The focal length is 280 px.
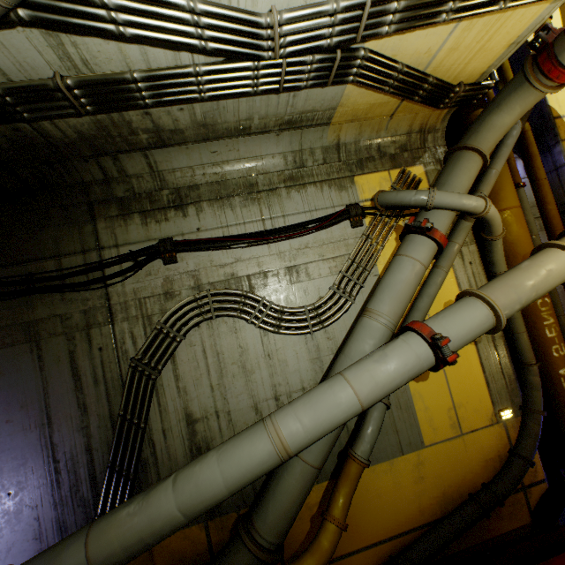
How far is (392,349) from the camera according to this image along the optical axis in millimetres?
3371

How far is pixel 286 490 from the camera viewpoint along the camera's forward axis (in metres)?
3.39

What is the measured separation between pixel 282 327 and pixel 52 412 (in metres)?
3.32

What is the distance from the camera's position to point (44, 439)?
3.77 meters

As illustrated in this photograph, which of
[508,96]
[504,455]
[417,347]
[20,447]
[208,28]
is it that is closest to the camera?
[208,28]

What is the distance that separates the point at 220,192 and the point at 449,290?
4126 millimetres

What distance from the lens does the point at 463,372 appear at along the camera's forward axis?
462cm

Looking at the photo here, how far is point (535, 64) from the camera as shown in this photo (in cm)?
367

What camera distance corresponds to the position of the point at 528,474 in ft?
14.9

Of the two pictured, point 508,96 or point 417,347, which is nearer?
point 417,347

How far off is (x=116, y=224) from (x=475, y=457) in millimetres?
6626

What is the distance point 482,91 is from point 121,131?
204 inches

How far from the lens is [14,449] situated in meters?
3.71

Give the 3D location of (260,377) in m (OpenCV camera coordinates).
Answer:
(-0.32, 1.41, 4.21)

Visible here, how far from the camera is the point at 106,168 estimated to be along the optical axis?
408 centimetres

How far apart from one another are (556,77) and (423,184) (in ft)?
6.27

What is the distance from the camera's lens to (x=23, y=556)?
11.8ft

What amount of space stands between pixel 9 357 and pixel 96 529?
2576 millimetres

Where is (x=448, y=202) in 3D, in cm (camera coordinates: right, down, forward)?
(231, -112, 395)

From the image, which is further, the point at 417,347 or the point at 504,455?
the point at 504,455

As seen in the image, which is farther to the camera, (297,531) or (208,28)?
(297,531)

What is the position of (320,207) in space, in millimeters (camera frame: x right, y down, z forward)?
(632, -1229, 4652)

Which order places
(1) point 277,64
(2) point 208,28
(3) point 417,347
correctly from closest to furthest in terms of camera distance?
(2) point 208,28 < (1) point 277,64 < (3) point 417,347
